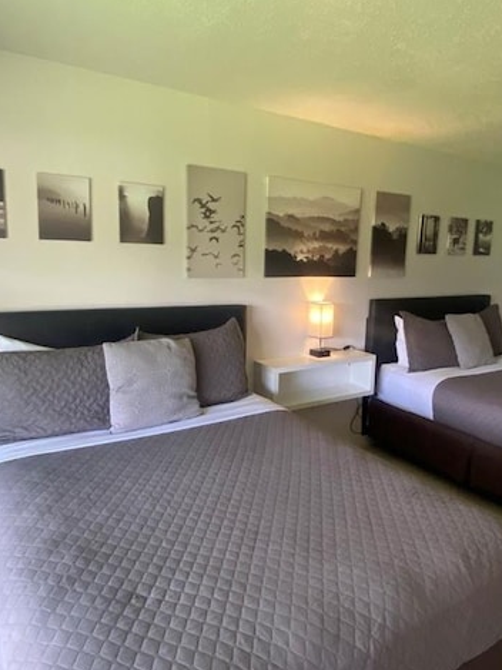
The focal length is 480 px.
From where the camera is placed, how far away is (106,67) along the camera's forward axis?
7.57 ft

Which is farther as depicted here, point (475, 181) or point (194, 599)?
point (475, 181)

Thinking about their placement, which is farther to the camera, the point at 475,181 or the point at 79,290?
the point at 475,181

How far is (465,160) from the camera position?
3704mm

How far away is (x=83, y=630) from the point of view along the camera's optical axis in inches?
43.0

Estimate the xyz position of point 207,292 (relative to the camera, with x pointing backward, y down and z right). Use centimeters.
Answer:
(-285, -25, -24)

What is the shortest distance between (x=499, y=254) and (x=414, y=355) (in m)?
1.56

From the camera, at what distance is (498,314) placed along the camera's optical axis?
3.92 metres

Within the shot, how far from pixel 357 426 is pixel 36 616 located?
278 cm

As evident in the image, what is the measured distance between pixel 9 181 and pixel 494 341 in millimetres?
3560

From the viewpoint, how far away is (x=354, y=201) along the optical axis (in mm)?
3242

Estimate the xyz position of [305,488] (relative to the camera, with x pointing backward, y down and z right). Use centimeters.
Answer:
(-171, 54, 20)

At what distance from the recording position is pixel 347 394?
10.7ft

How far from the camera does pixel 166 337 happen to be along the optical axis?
8.42 ft

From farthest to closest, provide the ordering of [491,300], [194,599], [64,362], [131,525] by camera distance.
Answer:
1. [491,300]
2. [64,362]
3. [131,525]
4. [194,599]

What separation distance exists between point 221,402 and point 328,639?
1572mm

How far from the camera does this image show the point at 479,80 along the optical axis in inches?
81.5

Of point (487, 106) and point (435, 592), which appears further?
point (487, 106)

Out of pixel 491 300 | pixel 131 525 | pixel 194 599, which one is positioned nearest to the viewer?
pixel 194 599

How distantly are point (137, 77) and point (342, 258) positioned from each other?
5.46ft

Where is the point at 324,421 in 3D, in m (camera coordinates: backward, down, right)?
(-3.45, 0.62, 0.55)

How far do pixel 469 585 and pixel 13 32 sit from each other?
8.25 ft

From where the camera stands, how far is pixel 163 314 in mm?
2666
